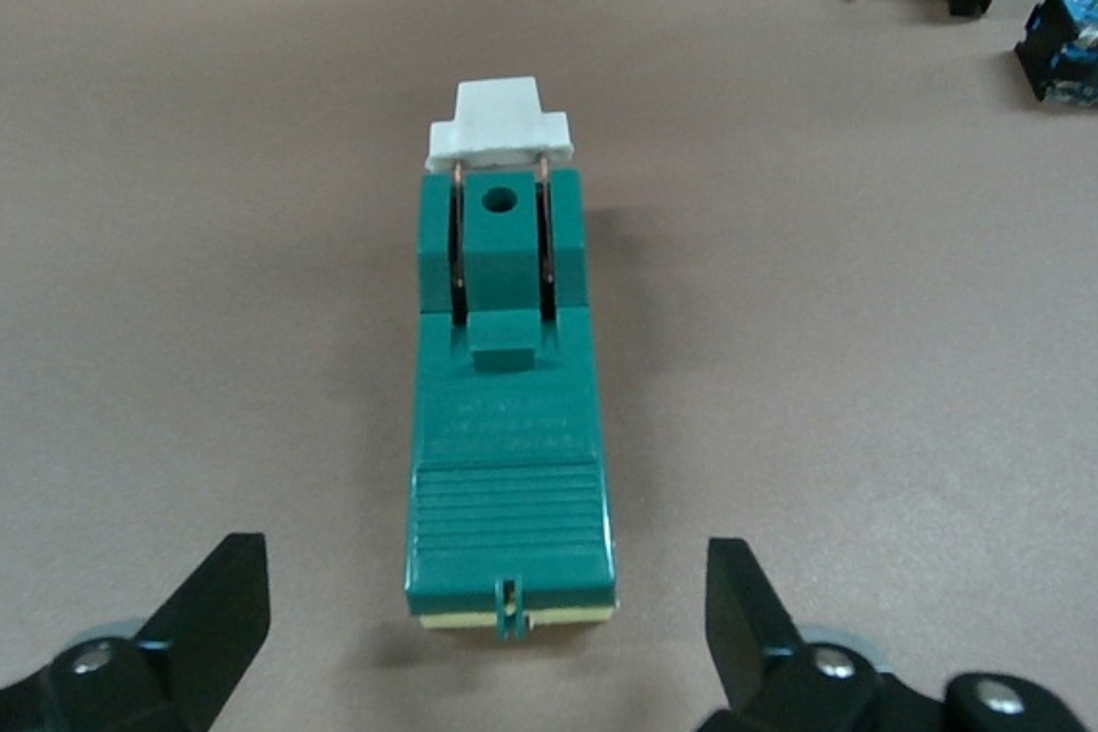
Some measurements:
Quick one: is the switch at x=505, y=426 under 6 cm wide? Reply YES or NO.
YES
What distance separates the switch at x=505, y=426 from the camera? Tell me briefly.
Along the camera's viewing axis, the switch at x=505, y=426 is 16.7 cm out.
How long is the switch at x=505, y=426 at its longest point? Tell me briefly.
The true length of the switch at x=505, y=426, not its pixel size, is 14.0 cm.
